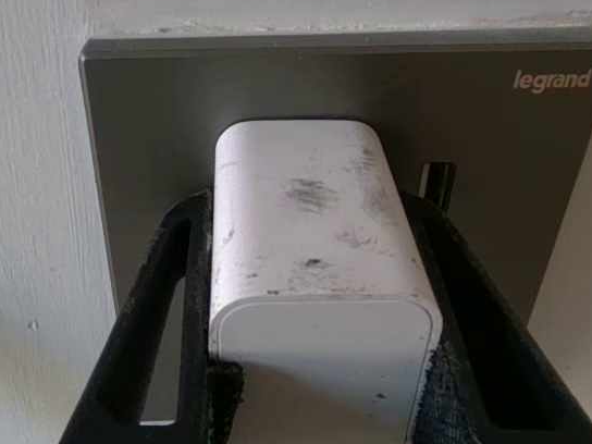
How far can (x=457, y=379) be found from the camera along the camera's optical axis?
0.086m

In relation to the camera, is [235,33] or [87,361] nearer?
[235,33]

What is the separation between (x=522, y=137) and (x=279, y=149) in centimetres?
4.3

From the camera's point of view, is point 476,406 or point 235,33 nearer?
point 476,406

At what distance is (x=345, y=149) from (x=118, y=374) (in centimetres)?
5.0

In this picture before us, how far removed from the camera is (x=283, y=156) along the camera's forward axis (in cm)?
11.0

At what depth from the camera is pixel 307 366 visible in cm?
9.4

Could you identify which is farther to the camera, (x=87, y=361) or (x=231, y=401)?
(x=87, y=361)

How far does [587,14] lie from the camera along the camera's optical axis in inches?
4.79

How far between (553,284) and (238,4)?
0.297 feet

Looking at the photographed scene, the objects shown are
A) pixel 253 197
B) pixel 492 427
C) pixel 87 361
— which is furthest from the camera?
pixel 87 361

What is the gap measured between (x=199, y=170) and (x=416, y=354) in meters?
0.050

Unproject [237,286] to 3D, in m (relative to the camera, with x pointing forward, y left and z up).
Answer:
(0.089, 0.008, -0.008)

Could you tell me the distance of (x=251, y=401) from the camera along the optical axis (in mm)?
97

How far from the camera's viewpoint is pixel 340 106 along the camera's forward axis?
0.117 metres

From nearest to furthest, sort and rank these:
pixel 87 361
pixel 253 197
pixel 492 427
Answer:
pixel 492 427, pixel 253 197, pixel 87 361

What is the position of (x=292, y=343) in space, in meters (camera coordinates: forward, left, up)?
(0.091, 0.001, -0.016)

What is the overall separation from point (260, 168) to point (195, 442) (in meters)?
0.045

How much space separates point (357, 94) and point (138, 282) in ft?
0.151

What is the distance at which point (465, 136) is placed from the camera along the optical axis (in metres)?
0.123

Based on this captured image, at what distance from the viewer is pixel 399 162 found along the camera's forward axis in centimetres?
12.4

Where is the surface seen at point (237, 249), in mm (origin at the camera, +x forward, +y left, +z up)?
(95, 8, -4)

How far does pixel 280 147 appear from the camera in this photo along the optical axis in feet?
0.366
